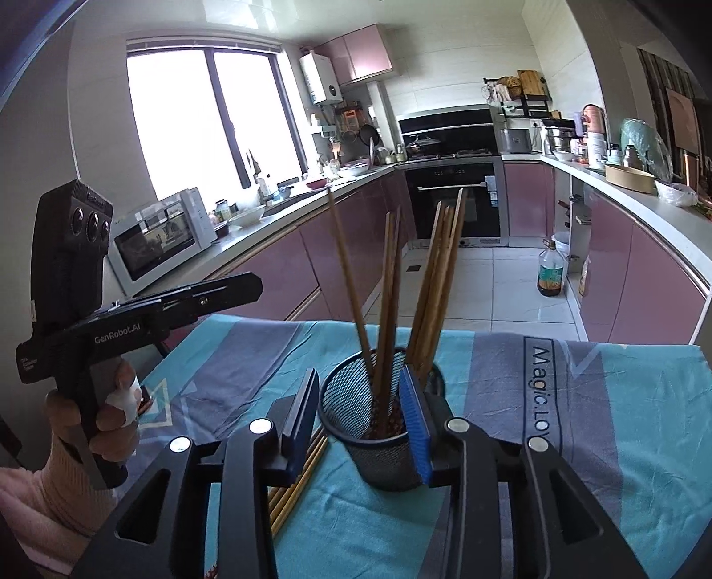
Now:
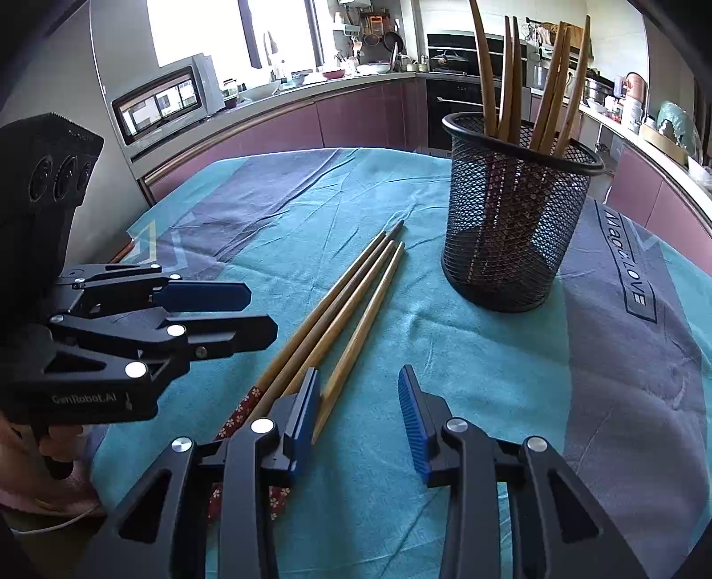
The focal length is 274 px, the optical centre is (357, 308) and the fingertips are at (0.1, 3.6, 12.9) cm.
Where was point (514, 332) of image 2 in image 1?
[394, 505]
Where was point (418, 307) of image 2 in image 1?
[333, 489]
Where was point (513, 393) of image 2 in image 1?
[383, 546]
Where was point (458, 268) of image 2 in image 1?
[356, 465]
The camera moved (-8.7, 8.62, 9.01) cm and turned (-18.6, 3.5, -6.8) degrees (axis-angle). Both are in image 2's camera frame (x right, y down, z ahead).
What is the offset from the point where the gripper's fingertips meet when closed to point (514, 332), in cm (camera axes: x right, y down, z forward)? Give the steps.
Match in image 1: (394, 505)
Lens distortion: too large to triangulate
Depth by eye ≈ 13.7 cm
Right of the camera ≈ 8.9 cm
Down from the camera ≈ 1.3 cm
From the fingertips = (right, down, depth) - fingertips = (8.9, 1.3, 13.7) - (0.1, 3.6, 12.9) = (8.8, -2.3, 0.8) cm
Would closing now pinch that exact spot? no
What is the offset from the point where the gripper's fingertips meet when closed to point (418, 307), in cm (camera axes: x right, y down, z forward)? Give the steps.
Match in image 1: (333, 489)
Lens distortion: too large to triangulate
Depth by eye ≈ 15.7 cm
Right of the camera = (x - centre x) × depth / focal length = (418 - 357) × 15.7 / 274 = 3.5 cm
Down from the camera = (y - centre y) × depth / focal length = (307 - 308) × 15.7 / 274 = -0.1 cm
From the fingertips = (right, down, depth) - fingertips = (3.5, -0.1, 15.7) - (0.1, 3.6, 12.9) = (3.4, -3.7, 2.8) cm
Would closing now pinch that exact spot? no
